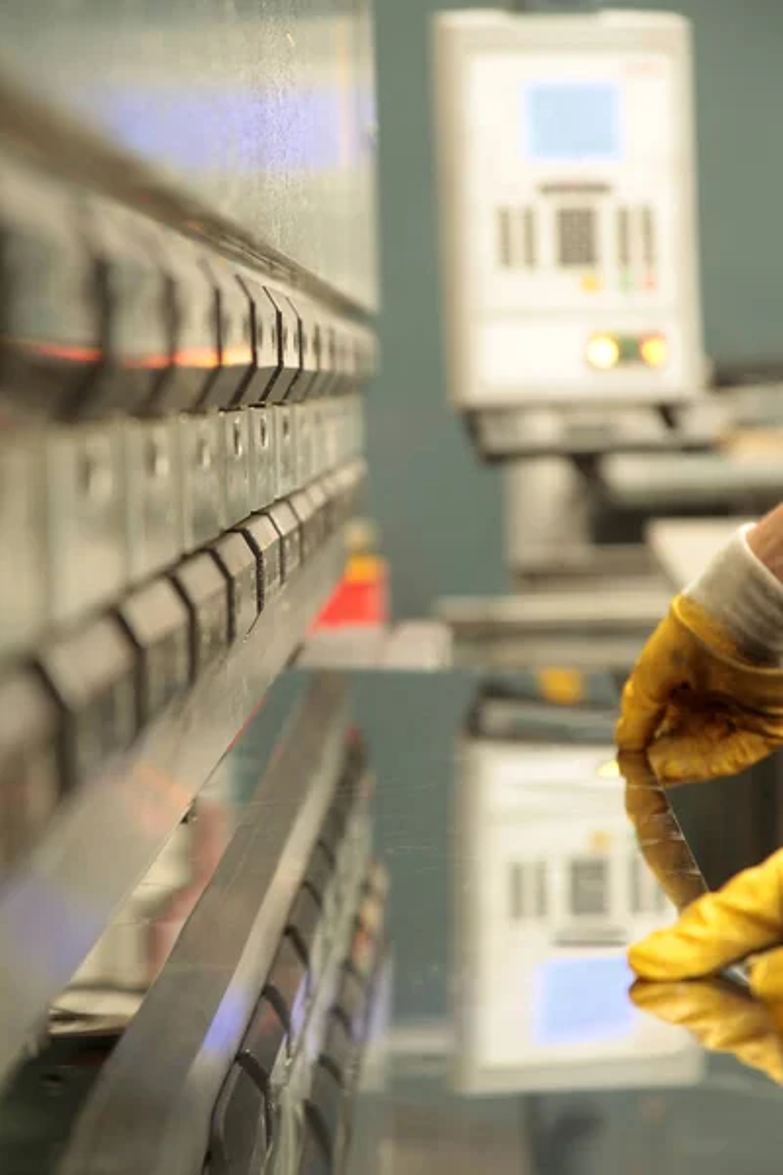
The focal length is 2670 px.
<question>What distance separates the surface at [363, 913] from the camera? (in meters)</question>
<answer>2.295 meters, roughly.</answer>
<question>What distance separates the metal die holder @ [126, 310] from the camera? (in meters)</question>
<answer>1.645 meters, roughly.</answer>
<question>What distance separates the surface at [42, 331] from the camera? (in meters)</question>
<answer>1.496 meters, roughly.</answer>
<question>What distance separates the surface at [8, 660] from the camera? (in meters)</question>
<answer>1.519 meters, roughly.</answer>
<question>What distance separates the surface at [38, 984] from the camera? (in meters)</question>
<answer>1.693 meters, roughly.</answer>
